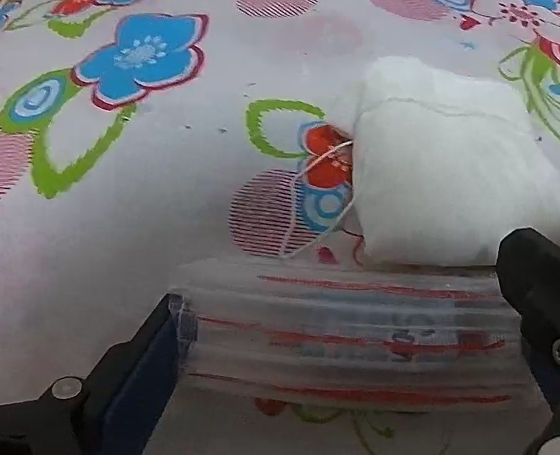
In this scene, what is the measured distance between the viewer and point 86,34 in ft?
0.829

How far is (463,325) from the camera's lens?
98mm

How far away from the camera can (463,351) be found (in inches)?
3.84

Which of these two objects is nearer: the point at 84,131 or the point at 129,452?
the point at 129,452

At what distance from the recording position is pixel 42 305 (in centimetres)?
13.9

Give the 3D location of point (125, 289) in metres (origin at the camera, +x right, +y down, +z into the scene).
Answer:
(-0.052, 0.021, 0.140)

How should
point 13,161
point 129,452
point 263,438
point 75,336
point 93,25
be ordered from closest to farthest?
point 129,452
point 263,438
point 75,336
point 13,161
point 93,25

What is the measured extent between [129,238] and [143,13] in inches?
7.28

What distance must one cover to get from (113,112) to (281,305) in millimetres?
142

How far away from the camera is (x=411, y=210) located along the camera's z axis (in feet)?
0.388

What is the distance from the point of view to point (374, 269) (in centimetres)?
13.4

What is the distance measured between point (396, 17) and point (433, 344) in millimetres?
202

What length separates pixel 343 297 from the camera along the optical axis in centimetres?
10.5

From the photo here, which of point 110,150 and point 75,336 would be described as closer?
point 75,336

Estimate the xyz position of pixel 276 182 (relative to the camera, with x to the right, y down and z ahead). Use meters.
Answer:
(-0.001, -0.016, 0.160)

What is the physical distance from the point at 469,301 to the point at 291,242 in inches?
2.50

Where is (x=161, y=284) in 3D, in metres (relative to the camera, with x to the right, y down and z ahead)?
(-0.039, 0.019, 0.140)

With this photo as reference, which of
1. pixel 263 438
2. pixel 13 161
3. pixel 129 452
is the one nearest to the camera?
pixel 129 452

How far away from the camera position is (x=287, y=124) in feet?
0.587

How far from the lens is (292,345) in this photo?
105 mm

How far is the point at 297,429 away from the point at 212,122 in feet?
0.423

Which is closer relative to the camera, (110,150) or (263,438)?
(263,438)

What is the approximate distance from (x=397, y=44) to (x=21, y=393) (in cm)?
23.1
